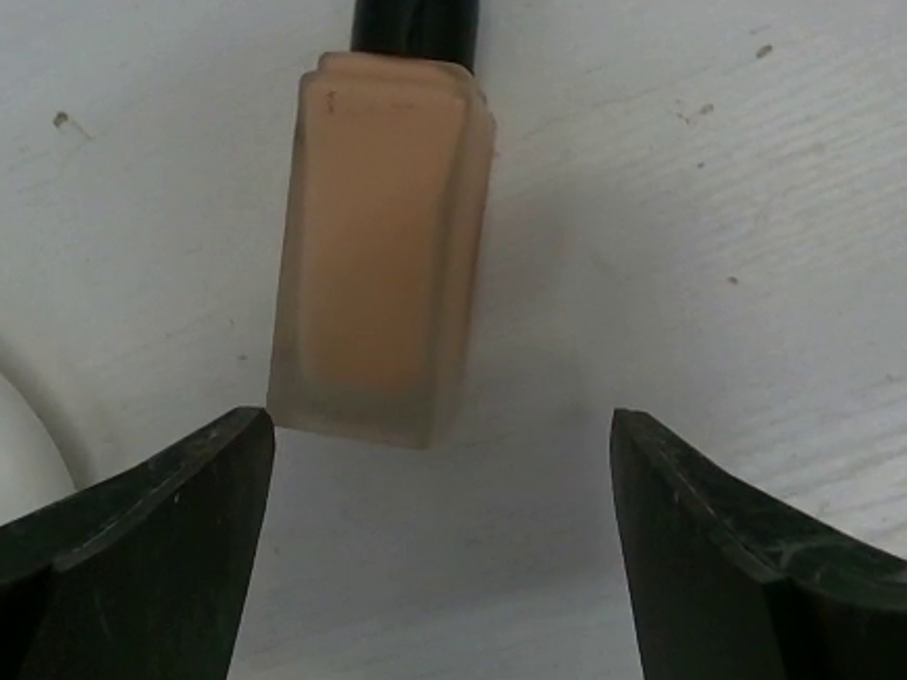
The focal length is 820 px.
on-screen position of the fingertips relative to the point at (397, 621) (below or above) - above
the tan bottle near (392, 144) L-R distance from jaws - left: 0.8 cm
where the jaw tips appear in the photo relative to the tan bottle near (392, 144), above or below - below
